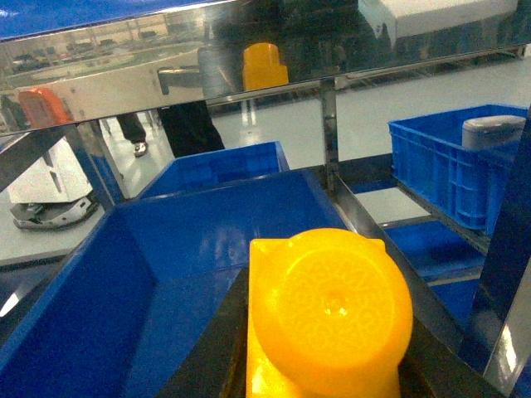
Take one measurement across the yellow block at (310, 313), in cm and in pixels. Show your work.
Actual size ≈ 3.1 cm
Edges: (248, 313), (412, 313)
Size in pixels = 412 - 248 = 164 px
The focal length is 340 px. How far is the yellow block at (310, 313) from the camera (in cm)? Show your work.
Depth = focal length · actual size / size in pixels = 340 · 3.1 / 164 = 6.4 cm
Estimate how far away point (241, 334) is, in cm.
7.1
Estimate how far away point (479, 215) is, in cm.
61.9
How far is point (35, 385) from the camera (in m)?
0.320
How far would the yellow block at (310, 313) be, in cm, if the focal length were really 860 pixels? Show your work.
Depth = focal length · actual size / size in pixels = 860 · 3.1 / 164 = 16.3 cm
